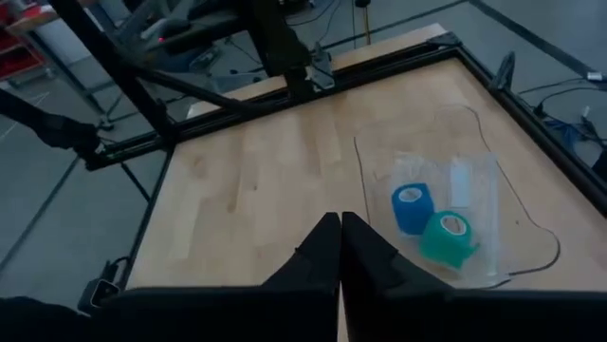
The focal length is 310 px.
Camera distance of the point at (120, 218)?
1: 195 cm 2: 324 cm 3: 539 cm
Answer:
1
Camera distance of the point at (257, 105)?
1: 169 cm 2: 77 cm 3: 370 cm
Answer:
2
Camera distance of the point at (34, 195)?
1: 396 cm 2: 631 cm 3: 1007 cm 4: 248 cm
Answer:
4
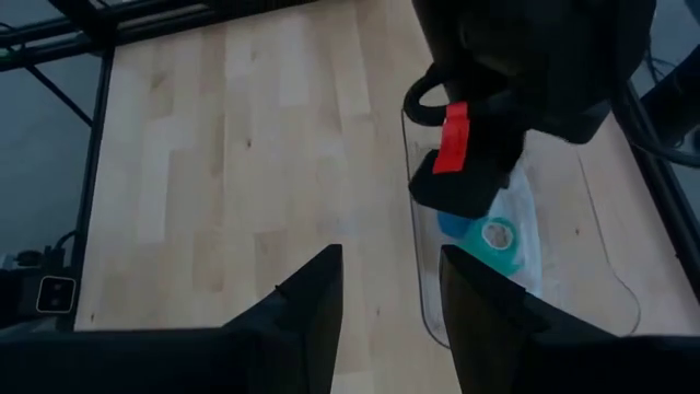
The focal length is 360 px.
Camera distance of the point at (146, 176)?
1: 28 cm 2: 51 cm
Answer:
2
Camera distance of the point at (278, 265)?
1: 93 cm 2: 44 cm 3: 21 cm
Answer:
2
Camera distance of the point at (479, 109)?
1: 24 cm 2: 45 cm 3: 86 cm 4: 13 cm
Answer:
1
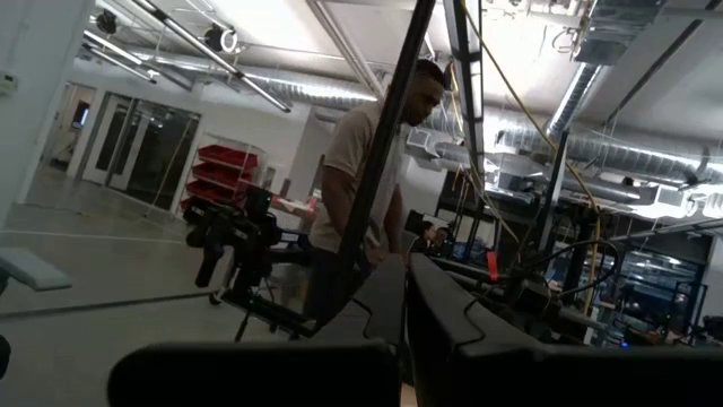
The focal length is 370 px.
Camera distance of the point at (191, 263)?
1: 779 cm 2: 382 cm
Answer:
2
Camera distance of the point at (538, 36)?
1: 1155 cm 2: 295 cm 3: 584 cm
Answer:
2
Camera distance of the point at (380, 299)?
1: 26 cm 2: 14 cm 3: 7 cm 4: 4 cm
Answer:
3
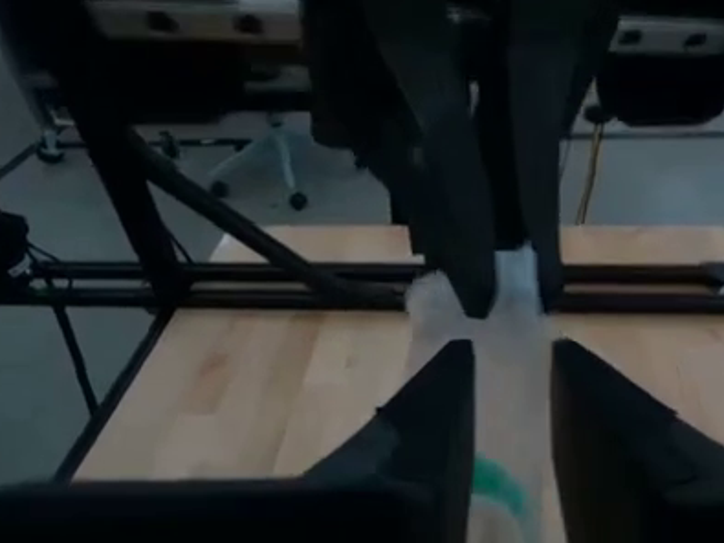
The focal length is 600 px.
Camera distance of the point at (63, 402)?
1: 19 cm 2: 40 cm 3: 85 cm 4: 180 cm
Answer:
4
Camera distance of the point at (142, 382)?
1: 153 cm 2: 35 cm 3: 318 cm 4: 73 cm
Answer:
4
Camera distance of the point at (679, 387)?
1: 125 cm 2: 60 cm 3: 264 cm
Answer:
2
